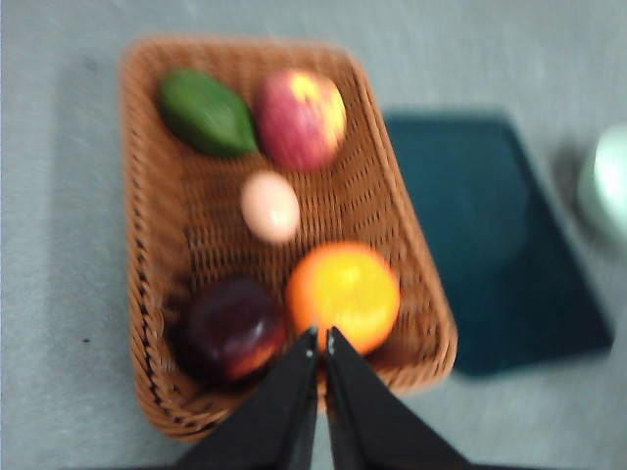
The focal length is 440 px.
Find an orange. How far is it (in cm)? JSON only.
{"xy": [343, 286], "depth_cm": 28.6}
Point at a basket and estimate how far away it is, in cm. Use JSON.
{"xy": [190, 240], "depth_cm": 33.9}
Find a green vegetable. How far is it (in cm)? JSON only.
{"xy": [203, 112], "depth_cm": 33.3}
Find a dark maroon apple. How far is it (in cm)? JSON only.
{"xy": [231, 330], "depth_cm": 25.8}
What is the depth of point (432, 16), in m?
0.552
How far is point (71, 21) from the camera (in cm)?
41.9
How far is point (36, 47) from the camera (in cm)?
39.7
